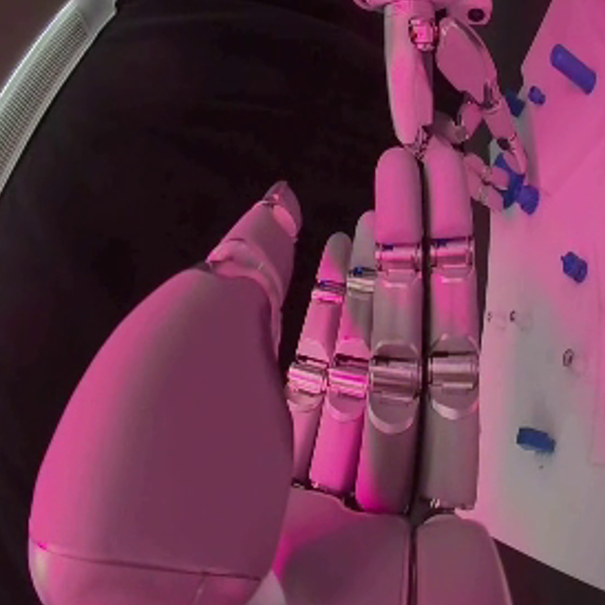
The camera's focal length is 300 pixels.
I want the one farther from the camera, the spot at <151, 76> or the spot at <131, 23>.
The spot at <131, 23>
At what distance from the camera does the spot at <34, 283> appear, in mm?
626 millimetres
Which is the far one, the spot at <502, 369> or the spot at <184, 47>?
The spot at <184, 47>
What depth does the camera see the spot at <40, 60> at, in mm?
746 millimetres
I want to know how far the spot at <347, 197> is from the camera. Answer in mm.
729 millimetres
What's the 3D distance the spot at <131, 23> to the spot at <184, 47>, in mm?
437 millimetres
